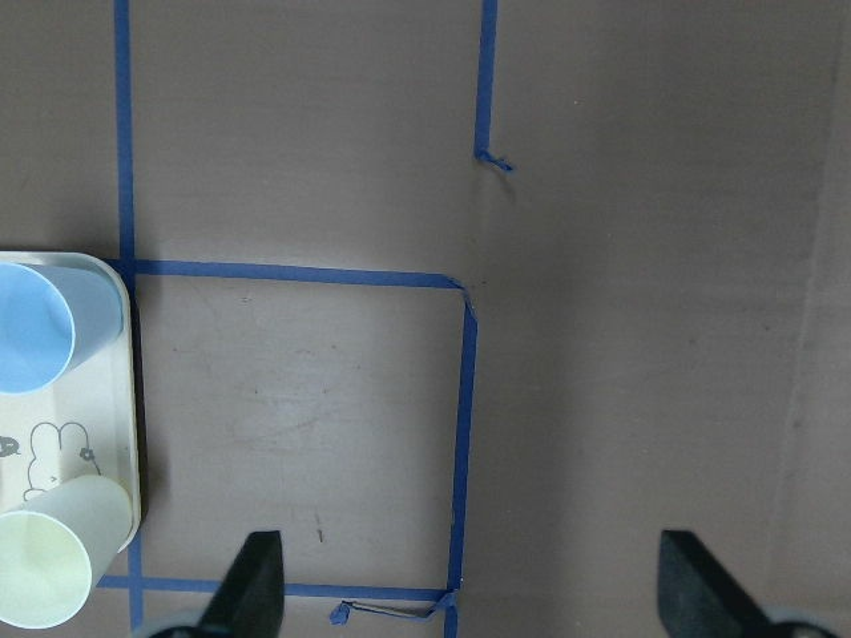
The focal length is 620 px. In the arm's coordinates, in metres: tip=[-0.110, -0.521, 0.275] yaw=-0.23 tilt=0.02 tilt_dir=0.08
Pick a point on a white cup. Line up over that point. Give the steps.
White cup: pixel (40, 574)
Spot straight below the gripper: (440, 359)
Offset right in the image: about -0.277 m
Offset up in the image: about -0.135 m
Image right, in the arm's axes = (cos(yaw), sin(yaw)) = (cos(-0.23), sin(-0.23)) = (0.974, -0.228)
Image up, in the arm's axes = (-sin(yaw), cos(yaw)) = (0.228, 0.974)
Move = offset right * image right + offset up * image up = -0.277 * (0.974, -0.228) + (-0.135) * (0.228, 0.974) = (-0.301, -0.068) m
New position = tip + move = (-0.110, -0.521) + (-0.301, -0.068) = (-0.411, -0.589) m
Distance to move = sqrt((-0.301)^2 + (-0.068)^2) = 0.309 m
Lined up before moving (within 0.02 m)? 0.309 >= 0.02, so no
